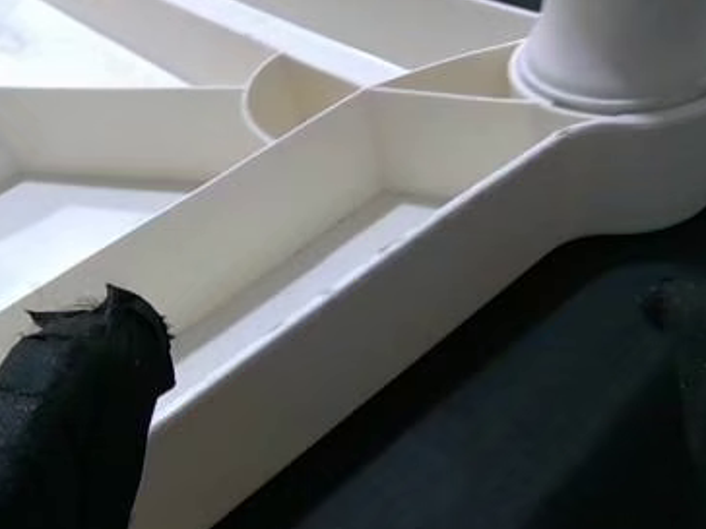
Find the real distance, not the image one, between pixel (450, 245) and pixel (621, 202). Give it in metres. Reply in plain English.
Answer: Close to 0.049 m.
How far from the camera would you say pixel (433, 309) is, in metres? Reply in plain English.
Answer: The camera is 0.168 m from pixel (433, 309).
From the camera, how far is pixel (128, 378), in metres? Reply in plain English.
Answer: About 0.089 m.
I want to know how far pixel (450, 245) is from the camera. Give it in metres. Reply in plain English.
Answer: 0.162 m from the camera.
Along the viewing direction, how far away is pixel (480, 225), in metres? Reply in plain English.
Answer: Pixel (480, 225) sits about 0.165 m away.
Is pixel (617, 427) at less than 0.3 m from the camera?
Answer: Yes.
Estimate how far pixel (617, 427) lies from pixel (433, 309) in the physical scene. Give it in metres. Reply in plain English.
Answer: Roughly 0.044 m.
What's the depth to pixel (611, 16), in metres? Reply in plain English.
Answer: About 0.161 m from the camera.
